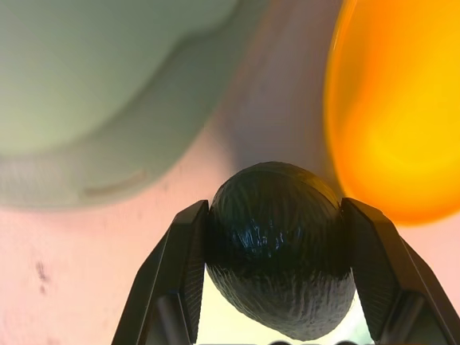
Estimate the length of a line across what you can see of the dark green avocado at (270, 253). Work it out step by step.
True size ~ 4.9 cm
Edges: (207, 265), (343, 241)
Apparent size = sqrt((343 - 207)**2 + (265 - 241)**2) = 138 px
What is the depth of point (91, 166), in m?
0.14
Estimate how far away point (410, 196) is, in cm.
20.0
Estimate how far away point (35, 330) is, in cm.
17.2
